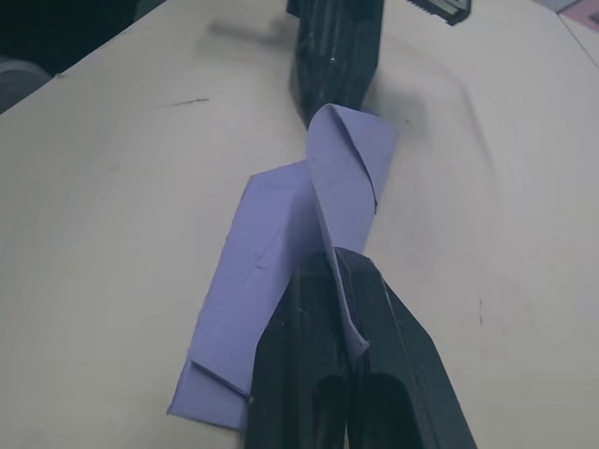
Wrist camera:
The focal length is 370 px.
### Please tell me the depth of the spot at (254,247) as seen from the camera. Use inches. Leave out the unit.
4.2

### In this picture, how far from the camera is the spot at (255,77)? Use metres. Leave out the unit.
0.162

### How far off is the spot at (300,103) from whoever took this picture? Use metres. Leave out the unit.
0.156

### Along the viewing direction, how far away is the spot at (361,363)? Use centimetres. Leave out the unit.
6.0

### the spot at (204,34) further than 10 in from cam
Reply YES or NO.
NO

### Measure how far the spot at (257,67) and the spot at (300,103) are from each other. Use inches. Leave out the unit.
1.2

